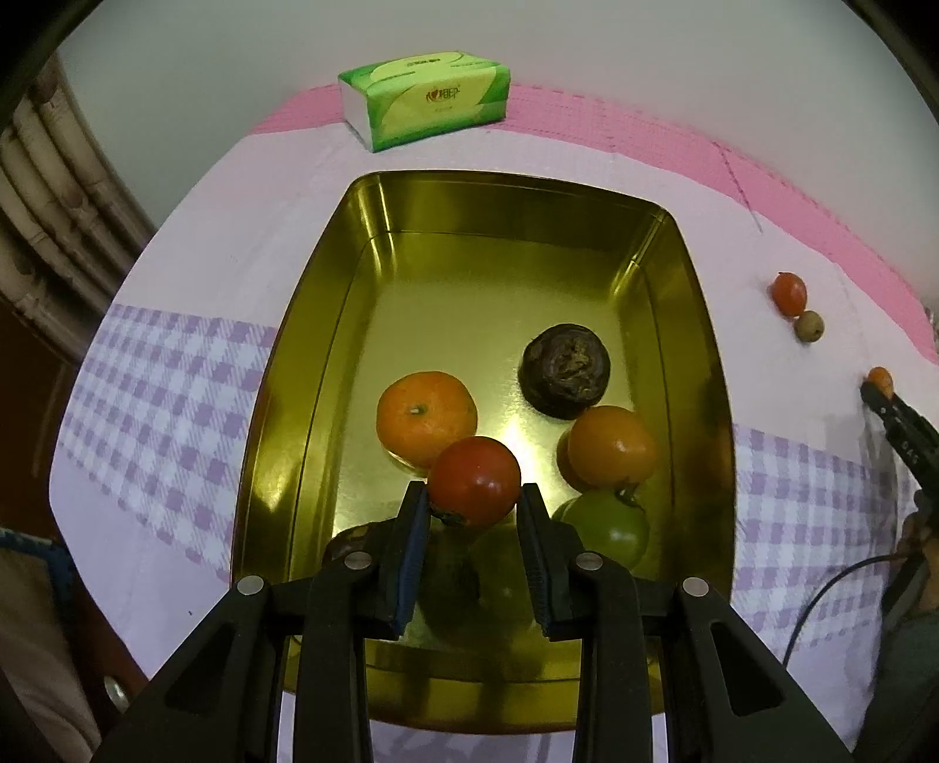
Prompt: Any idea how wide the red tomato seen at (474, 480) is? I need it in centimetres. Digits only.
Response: 3.0

